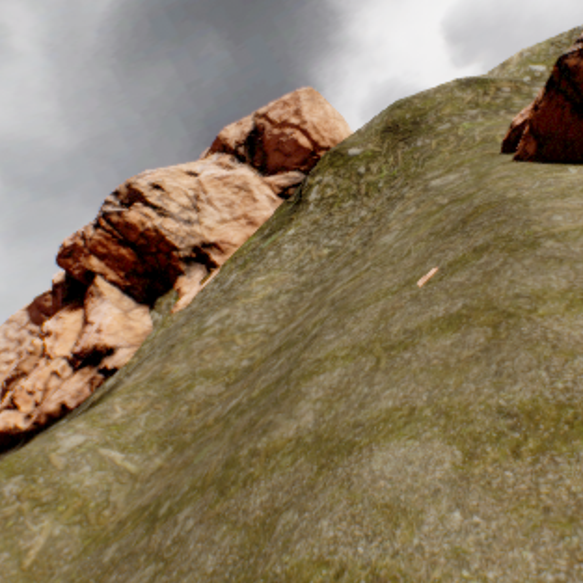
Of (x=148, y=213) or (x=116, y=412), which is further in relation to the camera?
(x=148, y=213)

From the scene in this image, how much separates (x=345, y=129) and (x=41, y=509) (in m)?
39.7

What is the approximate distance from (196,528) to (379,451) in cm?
466

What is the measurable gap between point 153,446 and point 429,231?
461 inches

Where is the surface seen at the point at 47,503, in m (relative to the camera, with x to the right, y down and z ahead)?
(-6.86, 5.88, 19.93)

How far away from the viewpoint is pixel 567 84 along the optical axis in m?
20.8

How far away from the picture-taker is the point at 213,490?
14.3 metres

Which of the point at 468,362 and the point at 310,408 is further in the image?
the point at 310,408

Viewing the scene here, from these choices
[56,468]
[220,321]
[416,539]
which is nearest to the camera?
[416,539]

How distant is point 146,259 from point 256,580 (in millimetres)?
40108

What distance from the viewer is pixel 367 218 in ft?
106

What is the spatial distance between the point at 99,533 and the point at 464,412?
11875 mm

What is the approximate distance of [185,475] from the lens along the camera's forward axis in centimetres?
1708

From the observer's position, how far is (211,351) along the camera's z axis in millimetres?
26962

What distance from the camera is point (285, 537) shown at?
1041cm

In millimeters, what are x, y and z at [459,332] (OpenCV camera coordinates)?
(3677, 848, 12914)

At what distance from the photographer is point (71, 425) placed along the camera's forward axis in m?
24.3

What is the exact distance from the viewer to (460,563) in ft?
25.8

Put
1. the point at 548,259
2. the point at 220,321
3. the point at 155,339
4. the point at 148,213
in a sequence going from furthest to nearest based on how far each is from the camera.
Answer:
the point at 148,213
the point at 155,339
the point at 220,321
the point at 548,259

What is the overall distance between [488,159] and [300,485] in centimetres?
1997

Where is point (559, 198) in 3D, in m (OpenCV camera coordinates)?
(7.96, -2.74, 16.57)

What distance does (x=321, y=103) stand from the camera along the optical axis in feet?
167

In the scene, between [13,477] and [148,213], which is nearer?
[13,477]
